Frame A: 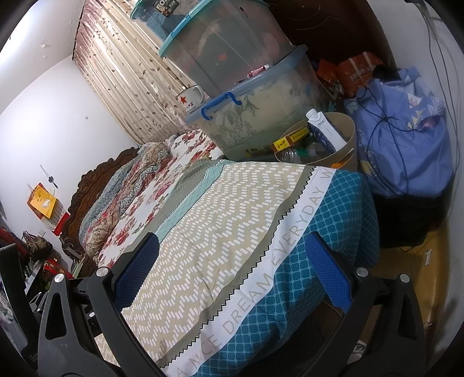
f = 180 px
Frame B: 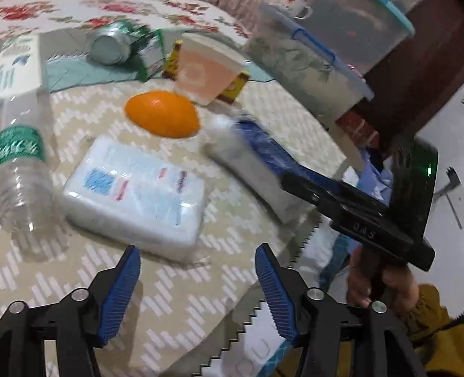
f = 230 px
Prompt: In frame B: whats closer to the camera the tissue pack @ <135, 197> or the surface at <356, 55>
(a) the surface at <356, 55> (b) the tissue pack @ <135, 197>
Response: b

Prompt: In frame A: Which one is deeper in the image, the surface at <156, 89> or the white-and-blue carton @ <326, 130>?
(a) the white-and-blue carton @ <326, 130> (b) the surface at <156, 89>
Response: b

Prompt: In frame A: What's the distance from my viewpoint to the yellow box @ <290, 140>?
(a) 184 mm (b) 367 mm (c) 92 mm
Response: b

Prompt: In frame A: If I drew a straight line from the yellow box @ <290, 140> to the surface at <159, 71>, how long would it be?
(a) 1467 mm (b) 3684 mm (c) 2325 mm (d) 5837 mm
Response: a

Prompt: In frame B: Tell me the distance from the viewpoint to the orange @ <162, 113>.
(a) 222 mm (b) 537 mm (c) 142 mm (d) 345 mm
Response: a

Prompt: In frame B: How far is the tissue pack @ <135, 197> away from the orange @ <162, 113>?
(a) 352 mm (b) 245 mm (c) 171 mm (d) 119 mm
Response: d

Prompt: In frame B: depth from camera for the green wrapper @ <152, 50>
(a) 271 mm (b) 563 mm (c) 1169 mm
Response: a

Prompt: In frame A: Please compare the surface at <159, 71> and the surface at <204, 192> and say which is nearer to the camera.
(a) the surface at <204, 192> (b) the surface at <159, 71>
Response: a

